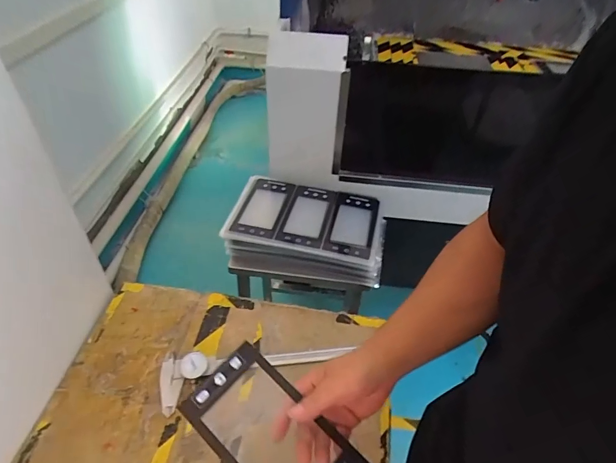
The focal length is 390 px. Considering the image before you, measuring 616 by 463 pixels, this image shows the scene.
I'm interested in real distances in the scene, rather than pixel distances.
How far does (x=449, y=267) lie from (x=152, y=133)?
1.885 m

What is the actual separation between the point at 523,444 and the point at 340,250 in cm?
44.0

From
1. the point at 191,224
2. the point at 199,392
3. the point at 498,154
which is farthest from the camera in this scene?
the point at 191,224

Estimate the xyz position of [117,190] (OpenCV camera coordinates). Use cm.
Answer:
(-83.0, -17.8, 168.2)

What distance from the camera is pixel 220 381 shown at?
427mm

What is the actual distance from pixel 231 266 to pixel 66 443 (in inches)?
16.87

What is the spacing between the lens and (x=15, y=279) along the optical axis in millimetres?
665

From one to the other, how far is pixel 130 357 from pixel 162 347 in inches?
2.06

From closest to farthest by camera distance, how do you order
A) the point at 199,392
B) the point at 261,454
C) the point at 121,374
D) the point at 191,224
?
1. the point at 199,392
2. the point at 261,454
3. the point at 121,374
4. the point at 191,224

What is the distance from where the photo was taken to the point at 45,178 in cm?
62.6

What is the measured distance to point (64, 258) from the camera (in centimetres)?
69.8

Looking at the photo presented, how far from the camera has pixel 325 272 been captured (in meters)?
0.840

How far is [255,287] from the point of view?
891 millimetres

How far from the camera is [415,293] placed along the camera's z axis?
454 millimetres

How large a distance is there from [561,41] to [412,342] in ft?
6.440

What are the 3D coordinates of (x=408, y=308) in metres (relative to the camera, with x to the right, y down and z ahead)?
(0.115, 0.088, 0.440)

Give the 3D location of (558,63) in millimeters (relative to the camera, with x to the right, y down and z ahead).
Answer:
(736, -493, 1136)

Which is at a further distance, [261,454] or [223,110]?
[223,110]

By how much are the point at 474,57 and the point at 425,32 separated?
0.219 metres

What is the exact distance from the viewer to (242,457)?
1.806 feet

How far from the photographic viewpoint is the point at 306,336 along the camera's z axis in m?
0.675

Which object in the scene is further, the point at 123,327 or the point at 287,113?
the point at 287,113

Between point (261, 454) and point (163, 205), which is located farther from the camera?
point (163, 205)
